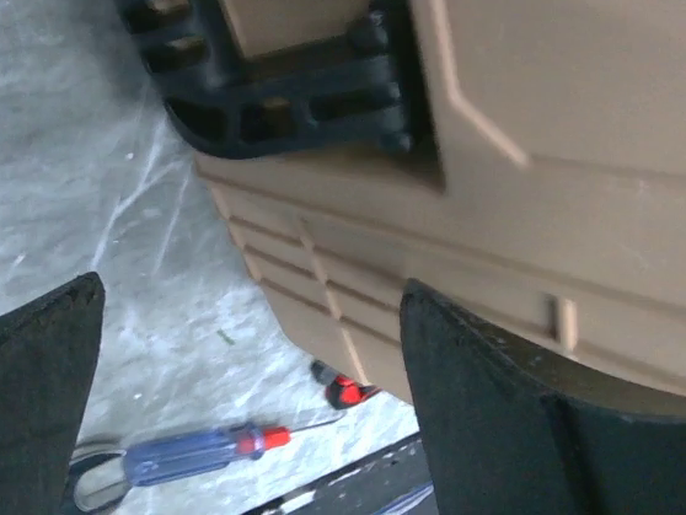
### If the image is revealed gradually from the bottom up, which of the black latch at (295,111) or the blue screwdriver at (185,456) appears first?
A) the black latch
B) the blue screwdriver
B) the blue screwdriver

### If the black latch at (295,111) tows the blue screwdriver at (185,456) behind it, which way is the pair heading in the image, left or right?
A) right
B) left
A) right

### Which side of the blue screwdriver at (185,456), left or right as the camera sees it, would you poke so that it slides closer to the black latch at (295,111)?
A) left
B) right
A) left

